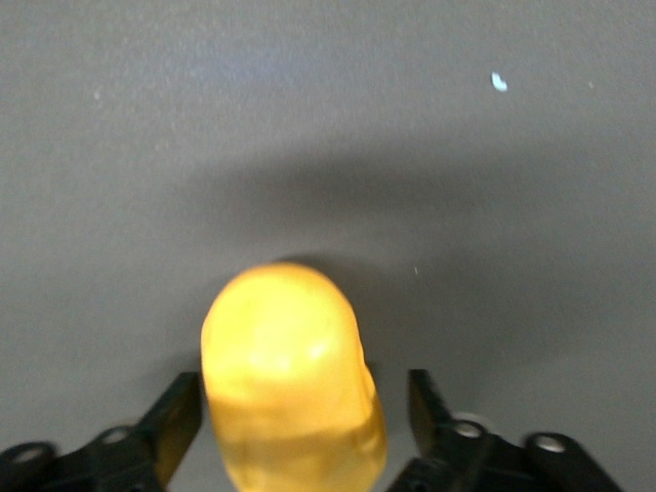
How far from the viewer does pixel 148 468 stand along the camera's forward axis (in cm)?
8.7

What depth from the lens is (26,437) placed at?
16.2 cm

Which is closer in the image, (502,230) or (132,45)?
(132,45)

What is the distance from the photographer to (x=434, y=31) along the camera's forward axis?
0.131 meters

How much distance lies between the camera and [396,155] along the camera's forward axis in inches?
5.55

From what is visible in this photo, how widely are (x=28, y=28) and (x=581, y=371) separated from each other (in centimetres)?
24.1

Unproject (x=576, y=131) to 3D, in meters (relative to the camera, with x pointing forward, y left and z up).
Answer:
(0.142, -0.089, 0.043)

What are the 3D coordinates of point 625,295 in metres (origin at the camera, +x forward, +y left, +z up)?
(0.161, -0.120, -0.018)

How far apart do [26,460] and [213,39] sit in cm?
12.9

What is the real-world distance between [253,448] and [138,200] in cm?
9.2

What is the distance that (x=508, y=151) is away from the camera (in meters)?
0.143

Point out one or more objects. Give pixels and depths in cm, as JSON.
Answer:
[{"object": "potato", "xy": [292, 374], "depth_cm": 10.8}]

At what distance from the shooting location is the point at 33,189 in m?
0.137

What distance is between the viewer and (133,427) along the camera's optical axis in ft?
0.369

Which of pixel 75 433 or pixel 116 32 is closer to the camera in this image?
pixel 116 32

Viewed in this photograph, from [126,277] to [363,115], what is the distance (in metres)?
0.104

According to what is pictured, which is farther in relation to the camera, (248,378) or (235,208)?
(235,208)

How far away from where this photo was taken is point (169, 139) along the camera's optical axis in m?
0.135
